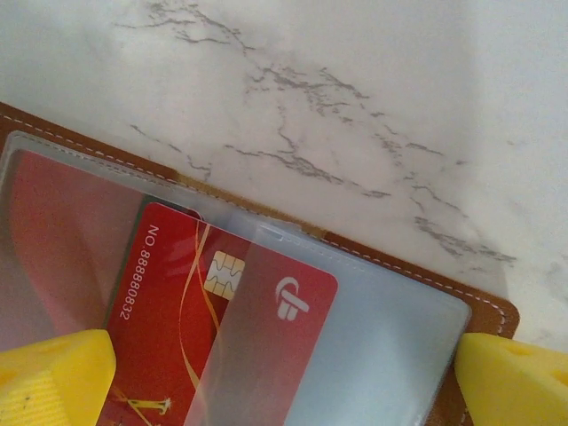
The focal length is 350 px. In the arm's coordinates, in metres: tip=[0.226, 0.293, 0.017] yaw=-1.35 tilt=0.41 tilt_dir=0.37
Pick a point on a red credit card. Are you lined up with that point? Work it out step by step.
Red credit card: pixel (169, 303)
Where the gripper would land: (286, 350)
Gap right in the picture ≈ -0.030 m
Gap up in the picture ≈ 0.013 m
Picture right, in the arm's axes = (cos(yaw), sin(yaw)) = (cos(-1.35), sin(-1.35)) = (0.219, -0.976)
Picture up, in the arm's axes = (-sin(yaw), cos(yaw)) = (0.976, 0.219)
Move = gap right · picture right + gap up · picture up = -0.030 · (0.219, -0.976) + 0.013 · (0.976, 0.219) = (0.006, 0.032) m
Goal = tip + move = (0.226, 0.293) + (0.006, 0.032) = (0.232, 0.325) m
Length of the move = √(0.006² + 0.032²) = 0.033 m
Lined up (within 0.02 m)? 0.033 ≥ 0.02, so no
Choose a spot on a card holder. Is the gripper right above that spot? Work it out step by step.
Card holder: pixel (490, 309)
Where the gripper would land: (286, 350)
Gap right in the picture ≈ 0.057 m
Gap up in the picture ≈ 0.010 m
Picture right, in the arm's axes = (cos(yaw), sin(yaw)) = (cos(-1.35), sin(-1.35)) = (0.219, -0.976)
Picture up, in the arm's axes = (-sin(yaw), cos(yaw)) = (0.976, 0.219)
Move = gap right · picture right + gap up · picture up = 0.057 · (0.219, -0.976) + 0.010 · (0.976, 0.219) = (0.022, -0.053) m
Goal = tip + move = (0.226, 0.293) + (0.022, -0.053) = (0.248, 0.240) m
Length of the move = √(0.022² + (-0.053)²) = 0.057 m
Lined up (within 0.02 m)? 0.057 ≥ 0.02, so no
